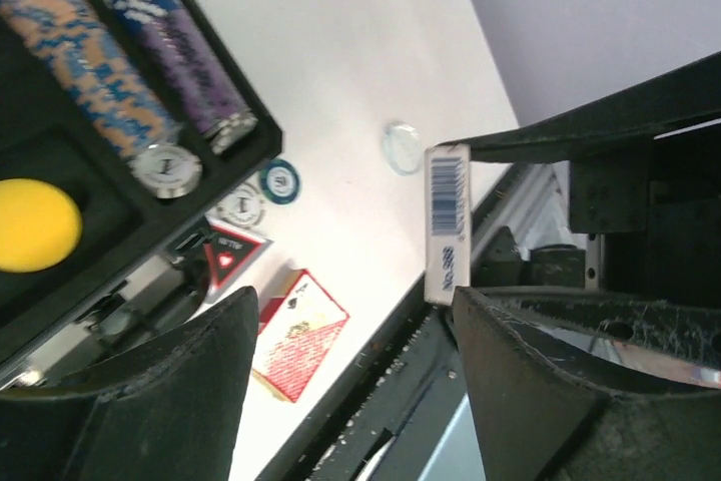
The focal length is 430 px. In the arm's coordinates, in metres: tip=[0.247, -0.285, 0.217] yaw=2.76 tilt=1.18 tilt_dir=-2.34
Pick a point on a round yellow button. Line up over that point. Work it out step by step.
Round yellow button: pixel (19, 225)
Where the gripper would land: (166, 299)
Offset right in the picture ≈ -0.084 m
Offset up in the picture ≈ 0.036 m
Picture right, in the arm's axes = (cos(yaw), sin(yaw)) = (cos(2.76), sin(2.76)) = (-0.928, 0.372)
Picture up, in the arm's axes = (-sin(yaw), cos(yaw)) = (-0.372, -0.928)
Move = offset right · picture right + offset up · picture up = -0.084 · (-0.928, 0.372) + 0.036 · (-0.372, -0.928) = (0.065, -0.065) m
Target = tip + move = (0.247, -0.285) + (0.065, -0.065) = (0.312, -0.350) m
Distance to move = √(0.065² + (-0.065)²) = 0.092 m
Already lined up (within 0.02 m)? 0.092 ≥ 0.02, so no
